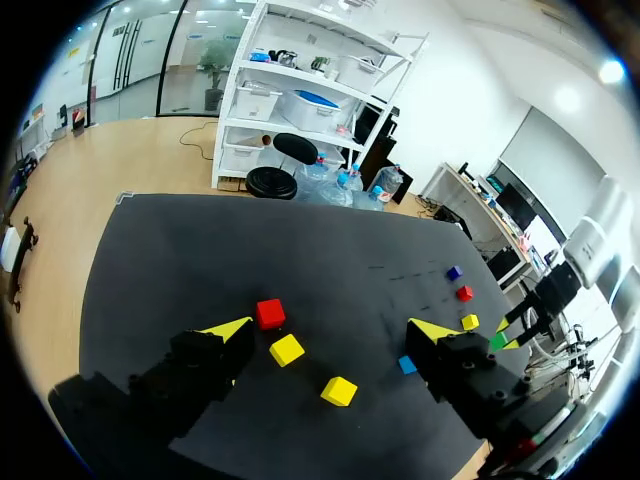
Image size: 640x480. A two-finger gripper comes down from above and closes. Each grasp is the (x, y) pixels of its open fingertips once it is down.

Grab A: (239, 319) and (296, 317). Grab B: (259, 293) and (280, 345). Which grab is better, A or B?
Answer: A

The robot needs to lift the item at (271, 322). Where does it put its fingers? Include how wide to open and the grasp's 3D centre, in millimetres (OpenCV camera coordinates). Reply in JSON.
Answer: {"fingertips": [[249, 321], [286, 314]], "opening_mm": 54, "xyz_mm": [-82, 99, 263]}

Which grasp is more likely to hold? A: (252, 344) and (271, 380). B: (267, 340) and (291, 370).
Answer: B

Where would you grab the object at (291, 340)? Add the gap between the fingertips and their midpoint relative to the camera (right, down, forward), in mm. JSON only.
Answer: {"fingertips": [[268, 363], [299, 341]], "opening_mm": 54, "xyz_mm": [-57, 138, 239]}

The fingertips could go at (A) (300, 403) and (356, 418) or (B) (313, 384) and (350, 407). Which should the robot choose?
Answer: B

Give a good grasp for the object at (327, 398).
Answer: [[318, 383], [350, 401]]

